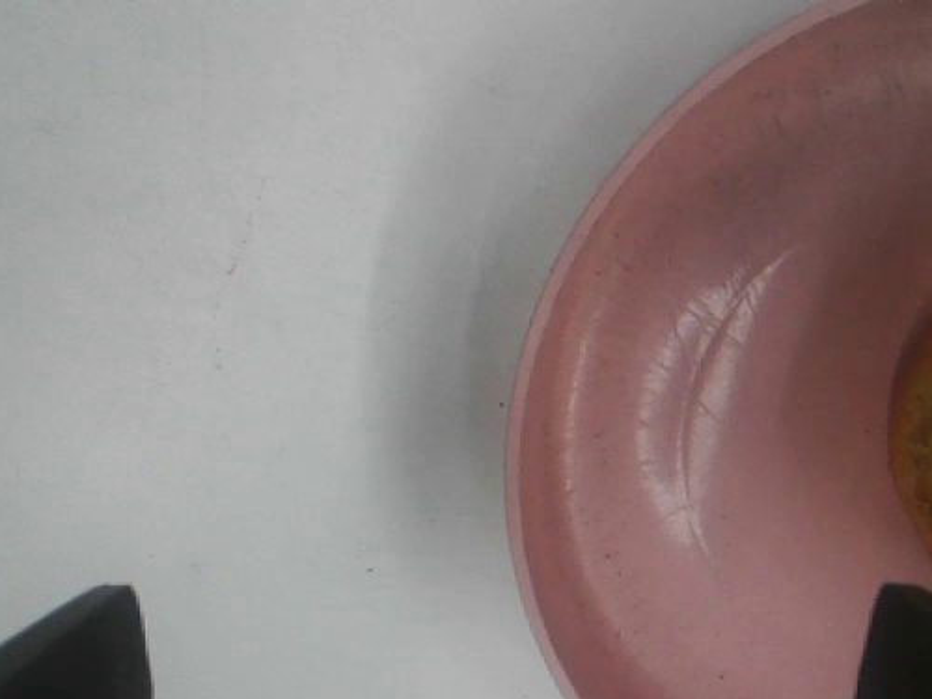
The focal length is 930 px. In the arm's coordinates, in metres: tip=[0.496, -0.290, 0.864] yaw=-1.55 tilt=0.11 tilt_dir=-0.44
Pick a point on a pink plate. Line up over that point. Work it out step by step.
Pink plate: at (709, 526)
Spot straight below the gripper: (470, 428)
Error right in the picture ≈ 0.058 m
Error up in the picture ≈ -0.025 m
Picture right, in the arm's axes = (cos(yaw), sin(yaw)) = (cos(-1.55), sin(-1.55)) = (0.021, -1.000)
Picture up, in the arm's axes = (-sin(yaw), cos(yaw)) = (1.000, 0.021)
Move = error right × picture right + error up × picture up = 0.058 × (0.021, -1.000) + (-0.025) × (1.000, 0.021) = (-0.024, -0.059) m
Goal = tip + move = (0.496, -0.290) + (-0.024, -0.059) = (0.472, -0.349) m
Length of the move = √((-0.024)² + (-0.059)²) = 0.064 m
Lined up to begin with (within 0.02 m)? 0.064 ≥ 0.02, so no
